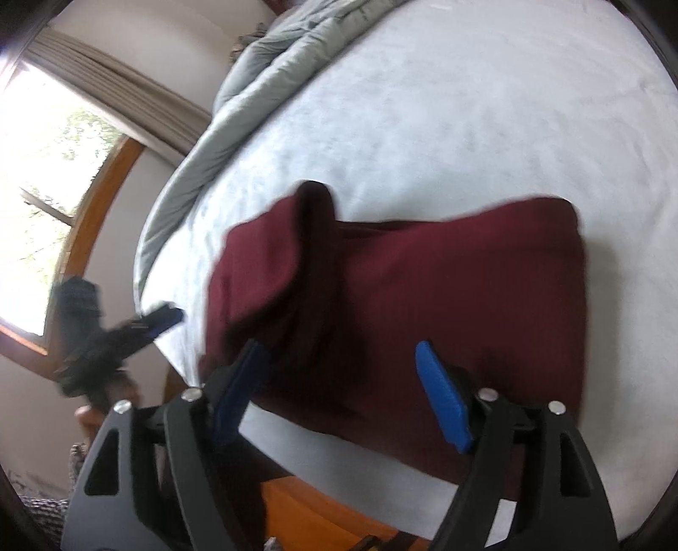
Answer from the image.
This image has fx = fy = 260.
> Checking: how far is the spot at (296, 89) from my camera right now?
About 65.9 cm.
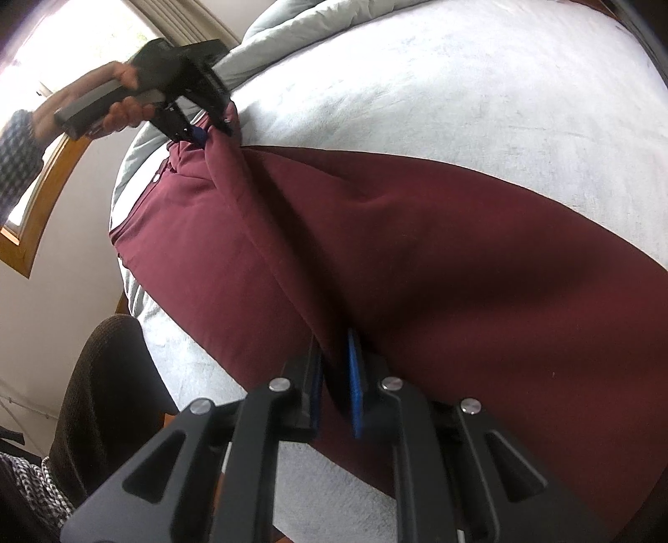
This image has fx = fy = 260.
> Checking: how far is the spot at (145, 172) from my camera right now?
About 51.7 cm.
